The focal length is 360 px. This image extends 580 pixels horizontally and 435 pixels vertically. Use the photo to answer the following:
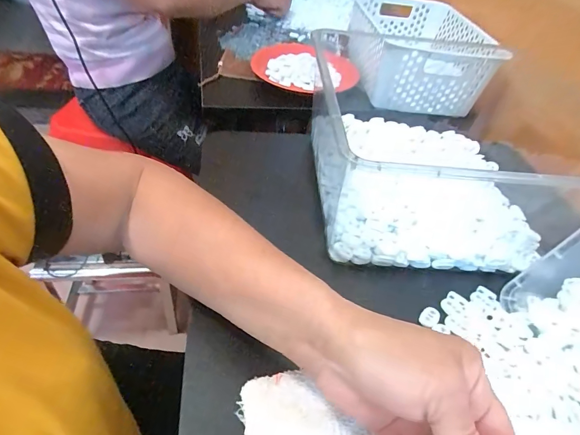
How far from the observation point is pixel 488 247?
400 mm

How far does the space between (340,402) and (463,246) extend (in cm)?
25.2

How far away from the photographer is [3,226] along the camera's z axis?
0.687 feet

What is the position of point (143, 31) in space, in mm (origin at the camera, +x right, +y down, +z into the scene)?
(-335, -423, 791)

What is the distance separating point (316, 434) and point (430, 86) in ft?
1.797

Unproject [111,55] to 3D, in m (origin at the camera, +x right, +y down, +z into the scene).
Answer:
(-0.404, -0.365, 0.778)

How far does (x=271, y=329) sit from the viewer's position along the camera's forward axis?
24.1cm

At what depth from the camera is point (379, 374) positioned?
0.644ft

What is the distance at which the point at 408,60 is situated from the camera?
1.857 ft

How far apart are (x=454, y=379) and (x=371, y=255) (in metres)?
0.187

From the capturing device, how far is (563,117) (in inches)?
22.67

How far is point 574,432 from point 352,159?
0.261 m

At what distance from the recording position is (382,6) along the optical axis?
0.803m

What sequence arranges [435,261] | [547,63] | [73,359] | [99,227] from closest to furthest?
1. [73,359]
2. [99,227]
3. [435,261]
4. [547,63]

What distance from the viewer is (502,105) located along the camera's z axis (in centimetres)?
60.9

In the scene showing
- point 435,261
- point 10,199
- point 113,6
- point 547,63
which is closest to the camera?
point 10,199

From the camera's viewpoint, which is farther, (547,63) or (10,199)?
(547,63)

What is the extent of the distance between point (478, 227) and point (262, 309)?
11.64 inches

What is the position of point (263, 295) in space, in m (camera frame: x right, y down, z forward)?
(-0.019, 0.053, 0.240)

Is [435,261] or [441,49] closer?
[435,261]

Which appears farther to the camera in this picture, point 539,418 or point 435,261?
point 435,261

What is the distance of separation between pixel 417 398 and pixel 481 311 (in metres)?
0.203

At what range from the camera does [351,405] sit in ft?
0.698
